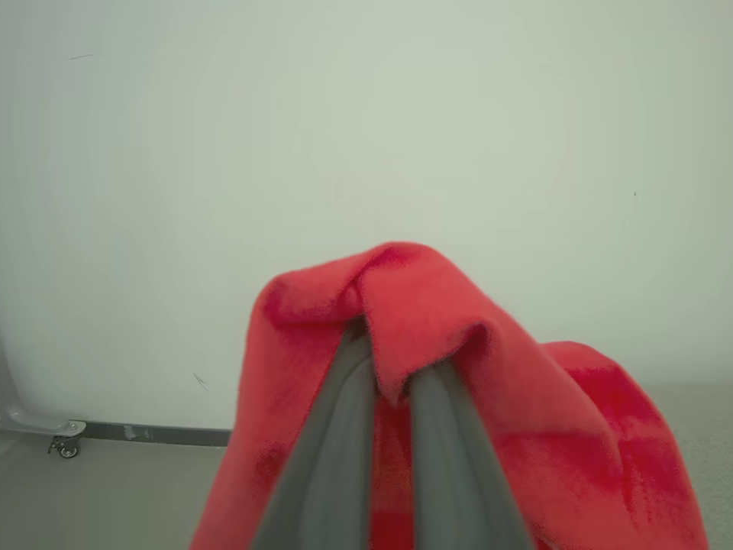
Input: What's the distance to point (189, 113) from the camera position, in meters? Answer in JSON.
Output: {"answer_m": 0.677}
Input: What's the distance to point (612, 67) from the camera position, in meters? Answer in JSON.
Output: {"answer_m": 0.561}
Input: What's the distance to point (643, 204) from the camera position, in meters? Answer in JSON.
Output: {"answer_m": 0.634}
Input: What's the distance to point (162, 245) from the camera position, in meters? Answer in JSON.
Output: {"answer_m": 0.764}
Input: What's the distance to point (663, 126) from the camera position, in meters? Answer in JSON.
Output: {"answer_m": 0.584}
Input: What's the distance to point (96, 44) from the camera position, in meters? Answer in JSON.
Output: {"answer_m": 0.652}
